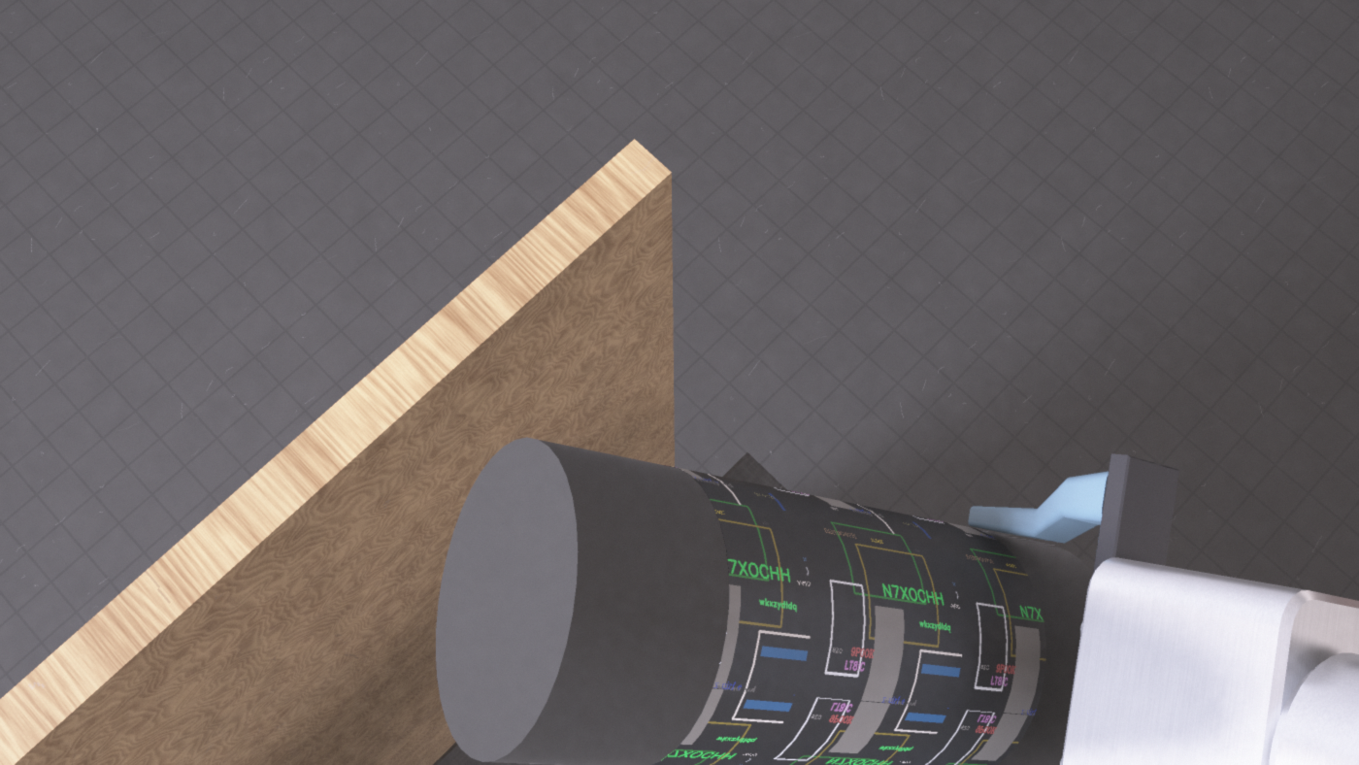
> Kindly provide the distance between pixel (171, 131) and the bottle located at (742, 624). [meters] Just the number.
1.736
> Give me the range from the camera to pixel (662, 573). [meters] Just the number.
0.254
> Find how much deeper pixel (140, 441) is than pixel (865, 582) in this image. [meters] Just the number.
1.311
